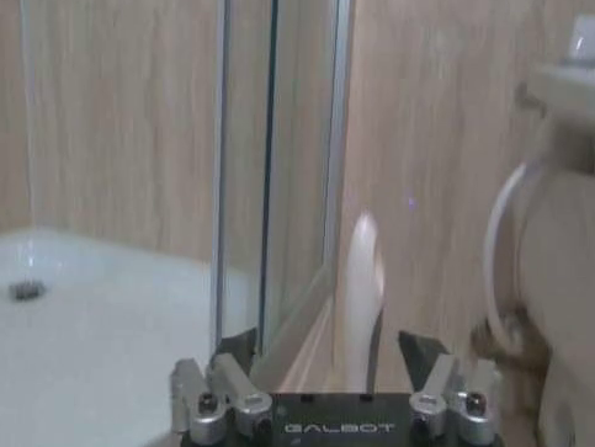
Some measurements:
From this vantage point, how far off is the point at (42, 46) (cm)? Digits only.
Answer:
105.4
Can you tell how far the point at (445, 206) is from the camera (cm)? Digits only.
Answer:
81.6
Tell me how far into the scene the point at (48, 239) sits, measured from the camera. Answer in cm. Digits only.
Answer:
104.2
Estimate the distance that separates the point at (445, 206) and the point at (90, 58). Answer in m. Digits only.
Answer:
0.883
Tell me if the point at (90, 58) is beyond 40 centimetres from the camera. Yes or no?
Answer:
yes
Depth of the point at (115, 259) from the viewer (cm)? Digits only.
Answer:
98.7
